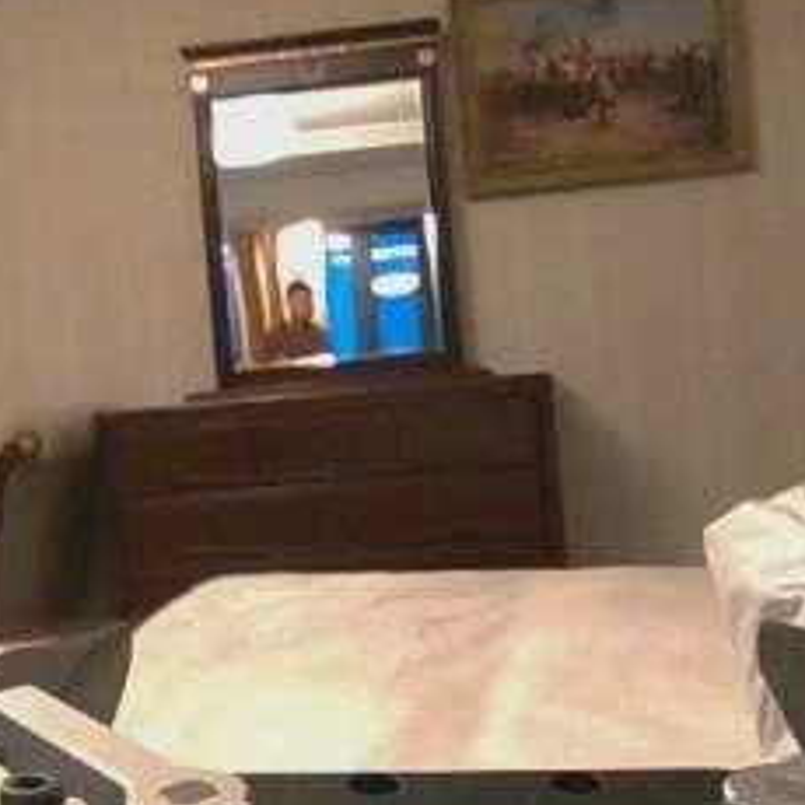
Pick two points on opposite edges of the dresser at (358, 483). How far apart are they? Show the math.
Actual span ~ 107.7 cm
Opposite edges: (103, 514), (554, 460)
Span in pixels = sqrt((554 - 103)**2 + (514 - 460)**2) = 454 px
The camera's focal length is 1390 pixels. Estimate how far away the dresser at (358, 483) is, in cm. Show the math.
Distance = focal length * actual span / span in pixels = 1390 * 107.7 / 454 = 329.7 cm
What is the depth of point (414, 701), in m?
1.150
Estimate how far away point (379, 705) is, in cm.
115.7
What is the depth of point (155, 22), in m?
3.766
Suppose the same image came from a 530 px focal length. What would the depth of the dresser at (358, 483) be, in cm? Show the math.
Distance = focal length * actual span / span in pixels = 530 * 107.7 / 454 = 125.7 cm
